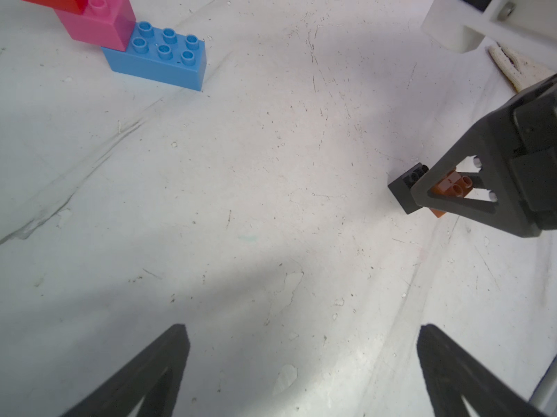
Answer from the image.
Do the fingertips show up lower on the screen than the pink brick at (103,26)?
Yes.
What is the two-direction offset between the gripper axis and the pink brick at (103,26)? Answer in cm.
It's 12.9 centimeters left and 11.6 centimeters up in the gripper's frame.
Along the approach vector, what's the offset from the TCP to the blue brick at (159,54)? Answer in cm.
13.6 centimeters along the approach axis.
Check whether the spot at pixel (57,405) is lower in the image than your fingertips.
Yes.
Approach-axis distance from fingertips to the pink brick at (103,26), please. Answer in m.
About 0.120 meters.
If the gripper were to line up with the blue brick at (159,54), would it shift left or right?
The answer is left.
